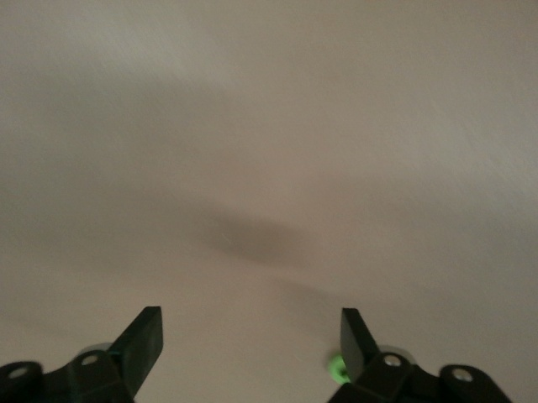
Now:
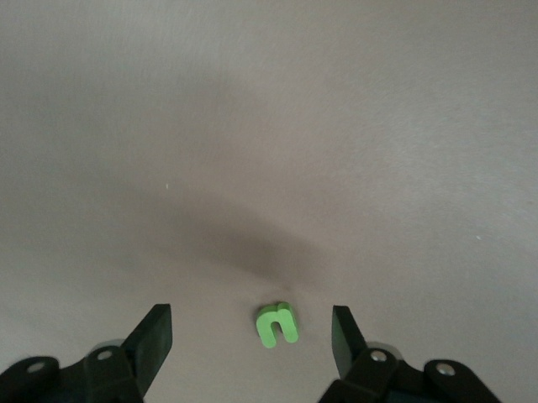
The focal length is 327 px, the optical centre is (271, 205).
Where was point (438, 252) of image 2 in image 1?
[516, 380]
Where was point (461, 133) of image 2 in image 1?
[519, 295]
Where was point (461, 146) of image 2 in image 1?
[521, 304]
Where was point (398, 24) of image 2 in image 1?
[458, 231]
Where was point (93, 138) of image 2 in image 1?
[237, 331]
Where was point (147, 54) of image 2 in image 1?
[272, 273]
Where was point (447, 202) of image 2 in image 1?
[517, 344]
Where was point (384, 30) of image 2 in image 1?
[448, 236]
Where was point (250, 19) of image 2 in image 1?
[346, 242]
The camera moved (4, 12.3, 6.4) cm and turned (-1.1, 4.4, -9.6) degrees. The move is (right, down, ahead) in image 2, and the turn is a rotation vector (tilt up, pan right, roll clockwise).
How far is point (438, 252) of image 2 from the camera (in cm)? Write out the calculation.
Match in image 1: (516, 380)
Lens distortion: small
Corrected for the turn = (516, 380) rotated by (1.1, -4.4, 9.6) degrees = (447, 398)
Shift in y = 398 - 252 = 146 px
Pixels from centre = 398 - 205 = 193 px
Depth = (focal length · move down - pixels from centre · move ahead) / shift = (327 · 12.3 - 193 · 6.4) / 146 = (4022.1 - 1235.2) / 146 = 2786.9 / 146 = 19.1 cm
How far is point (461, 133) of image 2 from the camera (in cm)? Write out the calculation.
Match in image 1: (519, 295)
Lens distortion: small
Corrected for the turn = (519, 295) rotated by (1.1, -4.4, 9.6) degrees = (464, 320)
Shift in y = 320 - 133 = 187 px
Pixels from centre = 320 - 205 = 115 px
Depth = (focal length · move down - pixels from centre · move ahead) / shift = (327 · 12.3 - 115 · 6.4) / 187 = (4022.1 - 736) / 187 = 3286.1 / 187 = 17.6 cm
